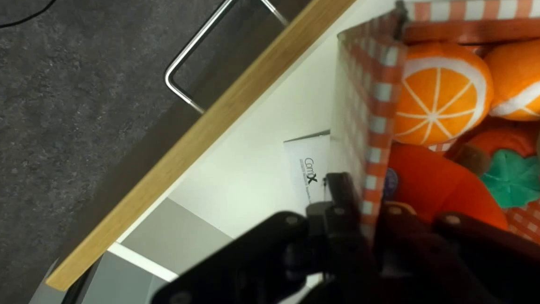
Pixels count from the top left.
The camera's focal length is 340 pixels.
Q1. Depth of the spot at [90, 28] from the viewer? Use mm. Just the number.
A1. 967

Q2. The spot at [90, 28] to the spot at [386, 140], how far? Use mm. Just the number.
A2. 1069

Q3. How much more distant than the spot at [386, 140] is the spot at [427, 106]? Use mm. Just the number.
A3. 49

